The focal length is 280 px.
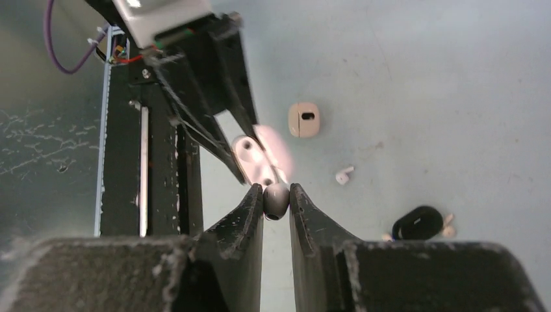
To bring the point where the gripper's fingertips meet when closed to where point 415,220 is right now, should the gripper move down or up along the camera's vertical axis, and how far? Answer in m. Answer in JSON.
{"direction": "down", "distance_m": 0.063}

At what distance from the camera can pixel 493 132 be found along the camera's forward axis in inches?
15.59

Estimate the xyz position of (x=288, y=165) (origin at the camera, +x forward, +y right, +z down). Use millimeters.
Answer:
(216, 8, 7)

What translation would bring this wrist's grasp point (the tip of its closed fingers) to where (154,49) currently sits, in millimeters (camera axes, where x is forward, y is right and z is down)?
(45, -86, -93)

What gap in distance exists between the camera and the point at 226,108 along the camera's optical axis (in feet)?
0.91

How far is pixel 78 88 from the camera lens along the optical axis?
482 millimetres

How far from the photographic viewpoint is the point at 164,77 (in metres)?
0.20

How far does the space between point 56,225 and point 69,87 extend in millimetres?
238

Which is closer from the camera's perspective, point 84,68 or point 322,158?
point 322,158

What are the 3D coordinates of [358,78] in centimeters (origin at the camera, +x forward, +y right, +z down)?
(44.1, 12.8, -12.3)

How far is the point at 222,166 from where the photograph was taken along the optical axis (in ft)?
1.38

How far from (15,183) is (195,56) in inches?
17.11

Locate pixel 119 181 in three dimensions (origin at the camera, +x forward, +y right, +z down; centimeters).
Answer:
(42.1, -24.1, 3.8)

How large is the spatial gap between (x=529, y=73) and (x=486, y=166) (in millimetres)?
168

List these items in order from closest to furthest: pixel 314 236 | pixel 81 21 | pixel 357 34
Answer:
pixel 314 236 < pixel 357 34 < pixel 81 21

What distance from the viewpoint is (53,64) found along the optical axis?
0.51 metres

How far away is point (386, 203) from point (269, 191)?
0.945 ft

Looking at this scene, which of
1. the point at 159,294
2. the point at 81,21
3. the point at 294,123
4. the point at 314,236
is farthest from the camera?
the point at 81,21

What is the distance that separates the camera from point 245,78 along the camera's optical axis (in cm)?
22.8

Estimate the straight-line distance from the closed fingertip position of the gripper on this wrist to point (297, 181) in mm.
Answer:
254

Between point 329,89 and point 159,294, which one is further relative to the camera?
point 329,89

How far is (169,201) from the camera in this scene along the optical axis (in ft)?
1.34

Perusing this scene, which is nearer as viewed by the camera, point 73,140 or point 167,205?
point 167,205

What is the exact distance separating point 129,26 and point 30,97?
44.9 cm

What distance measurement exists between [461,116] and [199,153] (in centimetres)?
39.2

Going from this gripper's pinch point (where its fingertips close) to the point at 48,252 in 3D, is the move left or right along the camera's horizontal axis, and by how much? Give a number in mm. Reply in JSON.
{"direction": "left", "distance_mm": 28}

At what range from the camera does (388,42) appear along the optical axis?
0.46 m
